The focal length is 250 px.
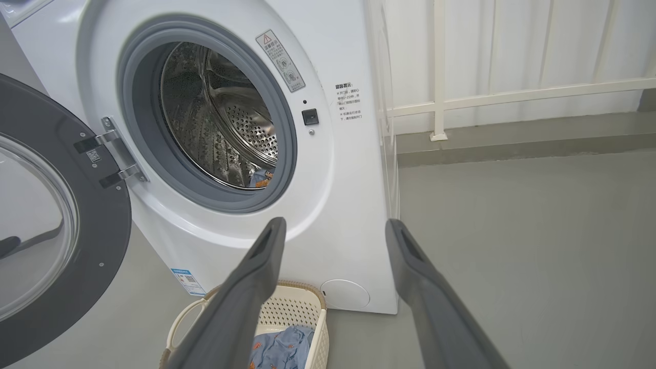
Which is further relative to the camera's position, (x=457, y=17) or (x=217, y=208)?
(x=457, y=17)

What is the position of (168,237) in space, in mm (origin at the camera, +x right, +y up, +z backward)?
(-356, -121, -550)

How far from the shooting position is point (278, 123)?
1.183 feet

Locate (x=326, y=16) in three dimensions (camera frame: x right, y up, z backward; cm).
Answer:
(-0.2, 18.3, -27.1)

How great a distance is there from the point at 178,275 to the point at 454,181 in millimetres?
926

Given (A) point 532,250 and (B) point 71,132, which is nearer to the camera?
(B) point 71,132

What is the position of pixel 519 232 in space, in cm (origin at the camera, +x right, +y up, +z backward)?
(50.3, -12.9, -64.6)

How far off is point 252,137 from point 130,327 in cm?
61.1

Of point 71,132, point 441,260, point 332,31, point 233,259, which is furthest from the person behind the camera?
point 441,260

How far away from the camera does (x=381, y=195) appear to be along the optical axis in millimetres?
368

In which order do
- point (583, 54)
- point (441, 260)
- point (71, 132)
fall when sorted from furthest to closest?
1. point (583, 54)
2. point (441, 260)
3. point (71, 132)

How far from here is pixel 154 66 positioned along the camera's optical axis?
40.1 cm

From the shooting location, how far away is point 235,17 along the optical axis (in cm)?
30.3

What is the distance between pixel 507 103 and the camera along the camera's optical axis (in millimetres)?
932

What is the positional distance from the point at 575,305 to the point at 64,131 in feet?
3.119

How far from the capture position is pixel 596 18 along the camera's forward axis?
2.558 feet

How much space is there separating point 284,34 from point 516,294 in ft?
2.084

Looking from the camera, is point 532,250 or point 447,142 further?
point 447,142

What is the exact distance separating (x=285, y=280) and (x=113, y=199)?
35.8cm

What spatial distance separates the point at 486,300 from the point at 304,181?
449mm

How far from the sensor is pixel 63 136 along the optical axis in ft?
1.233

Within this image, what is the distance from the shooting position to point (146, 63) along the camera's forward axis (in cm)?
37.9

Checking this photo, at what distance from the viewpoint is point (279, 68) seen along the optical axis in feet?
1.067
